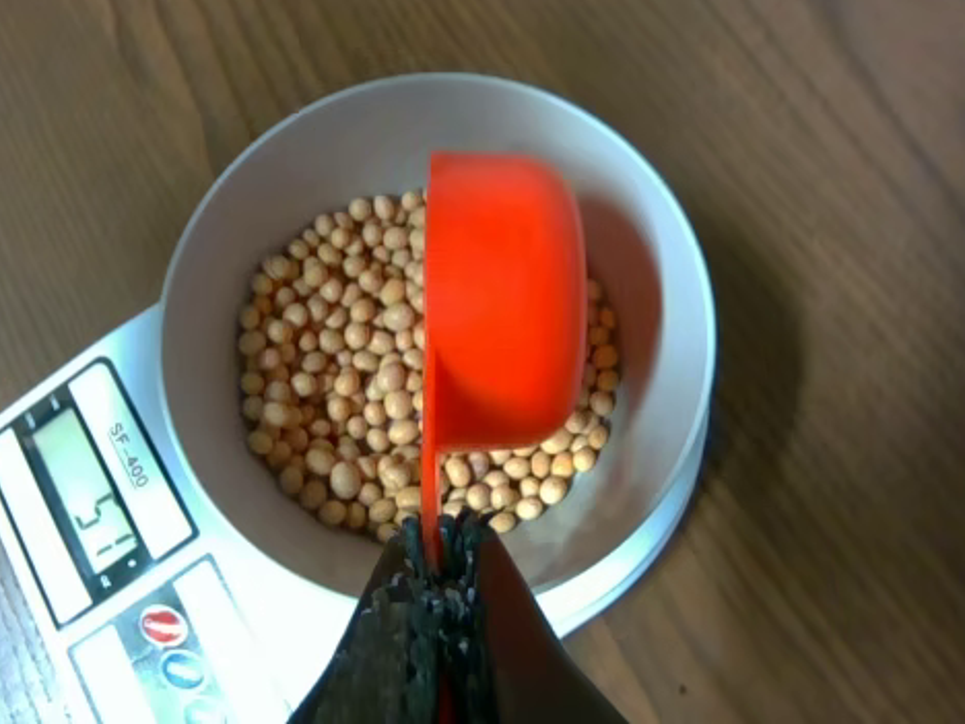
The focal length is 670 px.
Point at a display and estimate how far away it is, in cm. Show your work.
Location: (104, 529)
Endpoints: (50, 422), (117, 559)
Span in the image = sqrt((117 - 50)**2 + (559 - 422)**2) = 153 px
Physical span ~ 5.0 cm
Depth = focal length * physical span / span in the image = 670 * 5.0 / 153 = 21.9 cm
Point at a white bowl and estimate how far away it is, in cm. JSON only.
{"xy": [345, 149], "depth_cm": 16.8}
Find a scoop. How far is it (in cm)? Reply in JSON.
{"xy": [506, 252], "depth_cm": 12.4}
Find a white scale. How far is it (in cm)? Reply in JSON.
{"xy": [190, 634], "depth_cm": 19.6}
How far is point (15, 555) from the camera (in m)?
0.212
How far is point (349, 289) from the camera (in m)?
0.181
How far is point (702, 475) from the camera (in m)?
0.210
